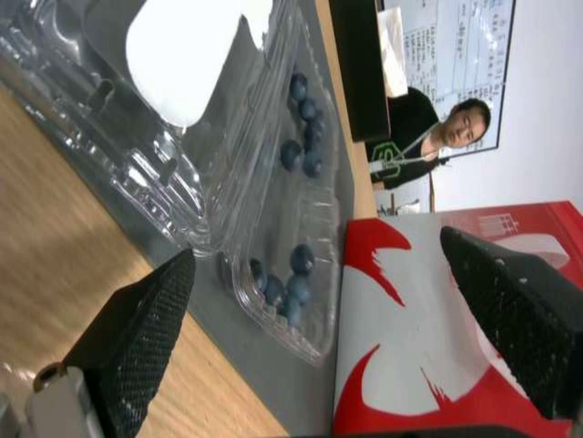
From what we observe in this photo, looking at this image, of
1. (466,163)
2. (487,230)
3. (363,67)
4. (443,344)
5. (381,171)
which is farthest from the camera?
(466,163)

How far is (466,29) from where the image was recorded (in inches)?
88.99

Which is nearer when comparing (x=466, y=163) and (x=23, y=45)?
(x=23, y=45)

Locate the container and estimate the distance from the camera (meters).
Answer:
[291, 183], 0.275 meters

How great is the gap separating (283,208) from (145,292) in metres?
0.171

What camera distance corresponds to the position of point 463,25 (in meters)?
2.253

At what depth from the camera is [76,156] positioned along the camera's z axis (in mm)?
98

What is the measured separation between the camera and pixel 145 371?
0.080m

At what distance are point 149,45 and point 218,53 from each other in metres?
0.035

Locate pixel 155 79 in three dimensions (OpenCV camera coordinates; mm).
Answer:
(-48, -38, 106)

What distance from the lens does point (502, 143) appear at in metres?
2.669

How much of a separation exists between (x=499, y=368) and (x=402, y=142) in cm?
182.4

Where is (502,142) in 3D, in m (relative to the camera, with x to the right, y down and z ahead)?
(1.911, -0.551, 2.663)

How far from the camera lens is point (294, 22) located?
1.039ft

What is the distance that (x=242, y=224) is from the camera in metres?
0.190

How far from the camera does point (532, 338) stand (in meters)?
0.076

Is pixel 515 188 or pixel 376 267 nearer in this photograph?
pixel 376 267

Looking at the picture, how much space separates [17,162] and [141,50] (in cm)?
4.5
